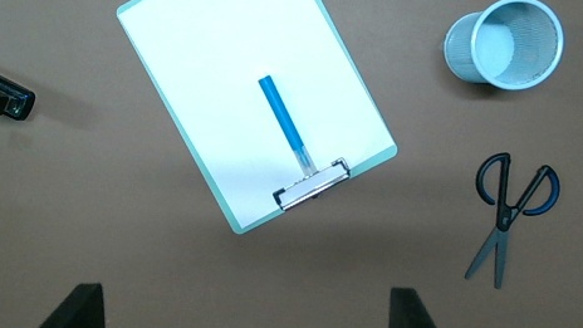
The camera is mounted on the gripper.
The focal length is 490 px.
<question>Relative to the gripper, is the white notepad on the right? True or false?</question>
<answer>False.</answer>
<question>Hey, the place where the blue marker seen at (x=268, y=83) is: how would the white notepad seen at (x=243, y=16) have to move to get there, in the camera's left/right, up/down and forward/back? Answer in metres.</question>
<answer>0.030 meters to the right / 0.079 meters down / 0.006 meters back.</answer>
